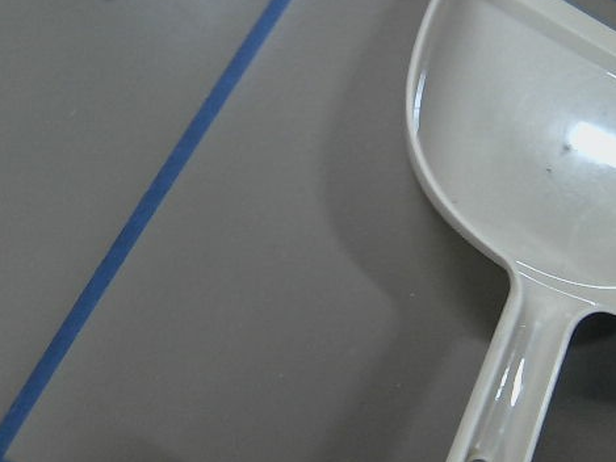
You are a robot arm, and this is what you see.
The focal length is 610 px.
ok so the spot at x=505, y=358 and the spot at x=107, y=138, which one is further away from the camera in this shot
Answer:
The spot at x=107, y=138
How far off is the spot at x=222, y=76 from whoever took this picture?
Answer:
34.0 centimeters
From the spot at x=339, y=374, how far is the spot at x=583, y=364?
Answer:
13.4 centimeters
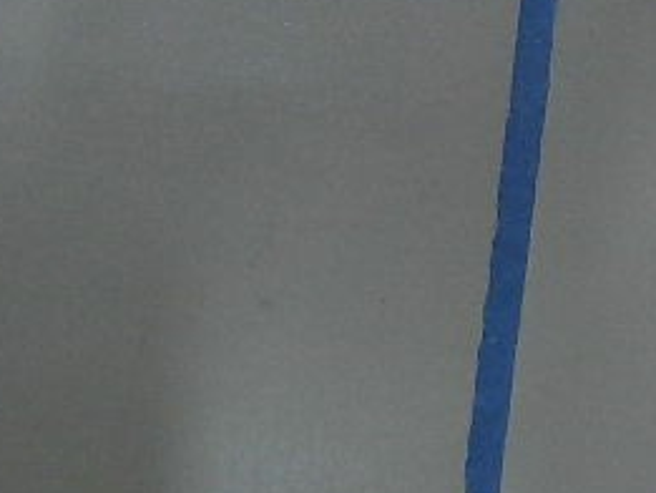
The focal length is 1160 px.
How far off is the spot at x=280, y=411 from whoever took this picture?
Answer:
31.1 centimeters
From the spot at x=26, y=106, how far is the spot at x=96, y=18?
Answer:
2.9 centimeters
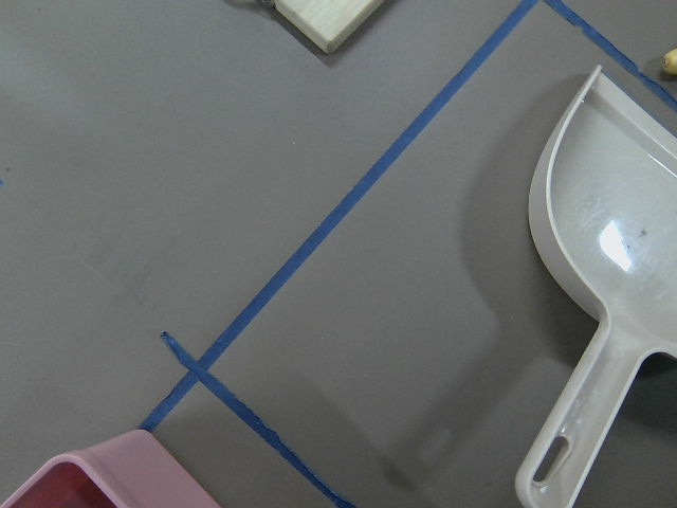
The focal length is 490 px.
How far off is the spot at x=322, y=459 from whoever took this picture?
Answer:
35.1 centimeters
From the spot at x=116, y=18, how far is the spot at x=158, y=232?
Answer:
17.2 centimeters
